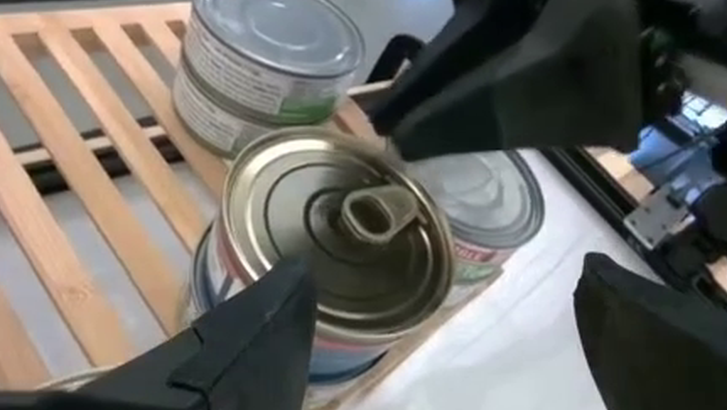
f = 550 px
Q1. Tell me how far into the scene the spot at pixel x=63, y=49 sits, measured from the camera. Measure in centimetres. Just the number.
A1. 29.0

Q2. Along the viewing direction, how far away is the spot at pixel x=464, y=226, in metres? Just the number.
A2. 0.236

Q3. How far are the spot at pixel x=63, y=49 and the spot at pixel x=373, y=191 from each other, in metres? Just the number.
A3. 0.199

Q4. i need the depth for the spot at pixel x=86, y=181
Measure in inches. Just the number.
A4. 9.8

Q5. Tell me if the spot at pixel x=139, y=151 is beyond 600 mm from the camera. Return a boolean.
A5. False

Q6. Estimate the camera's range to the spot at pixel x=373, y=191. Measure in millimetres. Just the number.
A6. 200

